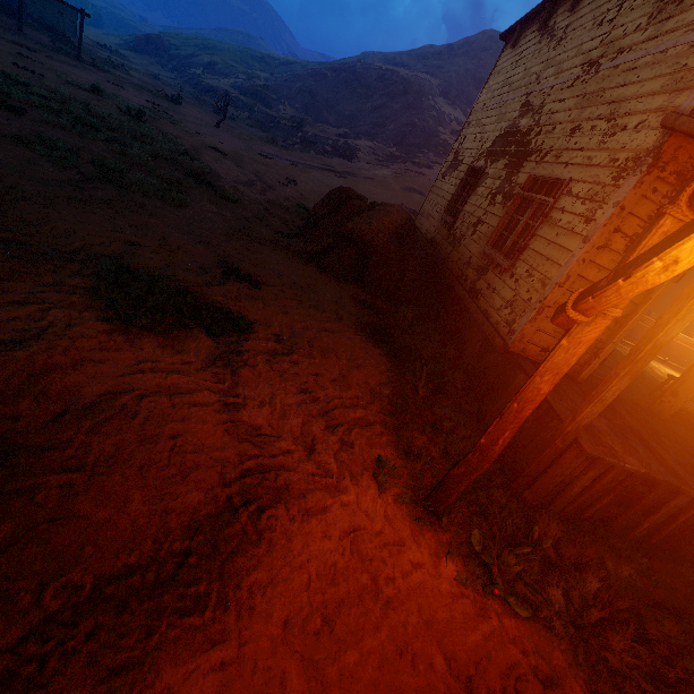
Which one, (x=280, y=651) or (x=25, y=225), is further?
(x=25, y=225)

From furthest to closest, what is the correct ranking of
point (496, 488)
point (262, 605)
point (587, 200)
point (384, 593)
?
1. point (587, 200)
2. point (496, 488)
3. point (384, 593)
4. point (262, 605)

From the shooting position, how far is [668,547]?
4.36 m

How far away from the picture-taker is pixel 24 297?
11.3 ft

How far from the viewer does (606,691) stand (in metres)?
2.65

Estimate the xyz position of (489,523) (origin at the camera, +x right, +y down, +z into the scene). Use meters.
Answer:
(1.41, 1.75, 3.59)

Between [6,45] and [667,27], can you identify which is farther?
[6,45]

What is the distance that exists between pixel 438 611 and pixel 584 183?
217 inches

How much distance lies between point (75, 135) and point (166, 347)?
8.02 meters

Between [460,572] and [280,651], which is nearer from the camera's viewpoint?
[280,651]

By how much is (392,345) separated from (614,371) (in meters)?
3.26

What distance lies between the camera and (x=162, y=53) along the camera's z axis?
43.5m

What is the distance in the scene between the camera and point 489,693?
91.4 inches

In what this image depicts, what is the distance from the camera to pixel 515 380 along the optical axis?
481 centimetres

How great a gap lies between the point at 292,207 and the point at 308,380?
928 centimetres

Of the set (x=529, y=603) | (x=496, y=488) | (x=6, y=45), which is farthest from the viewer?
(x=6, y=45)

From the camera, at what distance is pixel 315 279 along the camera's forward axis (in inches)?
287

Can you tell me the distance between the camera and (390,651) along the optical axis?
7.49 feet

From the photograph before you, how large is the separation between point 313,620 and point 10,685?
142 cm

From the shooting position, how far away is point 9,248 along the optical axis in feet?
13.0

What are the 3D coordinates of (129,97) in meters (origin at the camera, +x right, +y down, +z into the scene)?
(-9.58, -10.99, 15.93)

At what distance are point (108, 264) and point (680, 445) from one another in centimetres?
773

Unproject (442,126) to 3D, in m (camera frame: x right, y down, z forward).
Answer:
(8.61, -19.99, 32.66)
